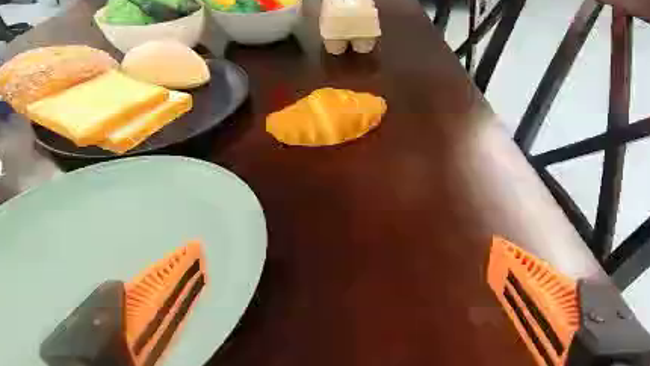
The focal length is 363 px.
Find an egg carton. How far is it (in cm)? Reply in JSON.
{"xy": [348, 23], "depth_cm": 55.1}
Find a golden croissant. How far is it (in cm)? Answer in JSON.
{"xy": [325, 117], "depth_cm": 38.4}
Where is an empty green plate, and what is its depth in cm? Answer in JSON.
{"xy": [77, 268], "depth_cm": 27.6}
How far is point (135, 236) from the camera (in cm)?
29.6
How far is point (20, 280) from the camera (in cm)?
26.6
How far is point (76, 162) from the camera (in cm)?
37.8
